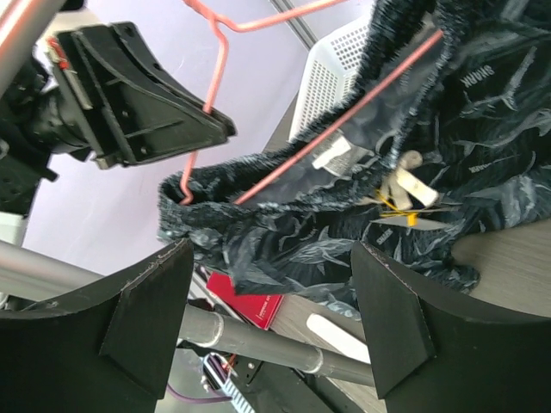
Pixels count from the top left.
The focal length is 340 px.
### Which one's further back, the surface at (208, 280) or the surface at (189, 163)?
surface at (208, 280)

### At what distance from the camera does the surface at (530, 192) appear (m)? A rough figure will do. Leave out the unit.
0.42

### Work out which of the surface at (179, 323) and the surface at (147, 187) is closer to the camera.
surface at (179, 323)

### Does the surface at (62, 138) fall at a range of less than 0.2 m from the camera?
No

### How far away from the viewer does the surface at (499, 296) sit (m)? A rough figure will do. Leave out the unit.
0.45

